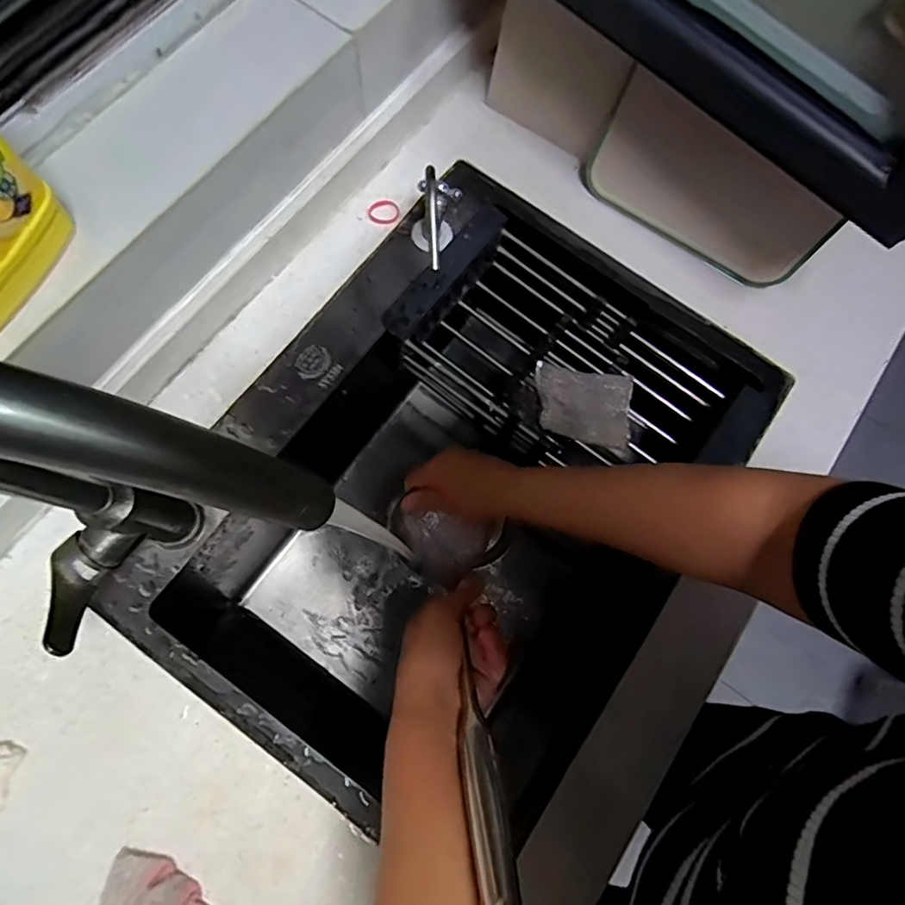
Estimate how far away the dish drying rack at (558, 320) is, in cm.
62.8
